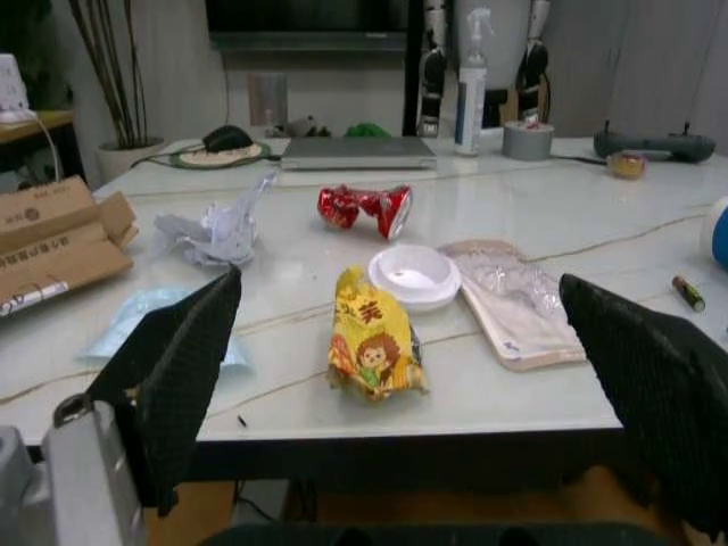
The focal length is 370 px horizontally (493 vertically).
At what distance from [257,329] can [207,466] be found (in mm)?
104

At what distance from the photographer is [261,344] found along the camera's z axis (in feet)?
1.058

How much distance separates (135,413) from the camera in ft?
0.218

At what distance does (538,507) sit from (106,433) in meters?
1.306

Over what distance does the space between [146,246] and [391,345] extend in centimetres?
35.7

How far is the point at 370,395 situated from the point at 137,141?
101.81 inches

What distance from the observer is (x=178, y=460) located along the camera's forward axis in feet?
0.259

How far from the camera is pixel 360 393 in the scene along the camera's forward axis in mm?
280

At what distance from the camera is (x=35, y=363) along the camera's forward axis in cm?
29.9

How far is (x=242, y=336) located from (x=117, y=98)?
99.48 inches

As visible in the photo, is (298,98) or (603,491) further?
(298,98)

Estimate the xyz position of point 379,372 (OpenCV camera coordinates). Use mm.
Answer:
(13, 56, 271)

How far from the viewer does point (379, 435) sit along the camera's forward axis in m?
0.253

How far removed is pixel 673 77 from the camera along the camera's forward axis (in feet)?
4.056

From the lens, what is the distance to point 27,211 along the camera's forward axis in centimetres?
37.5

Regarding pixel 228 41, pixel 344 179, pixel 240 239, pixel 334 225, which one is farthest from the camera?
pixel 228 41

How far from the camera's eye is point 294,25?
2238 mm

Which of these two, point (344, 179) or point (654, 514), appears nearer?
point (344, 179)

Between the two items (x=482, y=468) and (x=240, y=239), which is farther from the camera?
(x=240, y=239)

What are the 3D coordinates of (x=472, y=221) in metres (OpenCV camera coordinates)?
(0.161, -0.054, 0.536)

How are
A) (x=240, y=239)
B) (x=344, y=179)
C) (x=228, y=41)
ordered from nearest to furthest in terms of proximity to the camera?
(x=240, y=239) → (x=344, y=179) → (x=228, y=41)

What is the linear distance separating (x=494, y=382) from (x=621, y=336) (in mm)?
202

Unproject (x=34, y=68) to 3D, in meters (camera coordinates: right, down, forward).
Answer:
(-1.966, -0.905, 2.186)
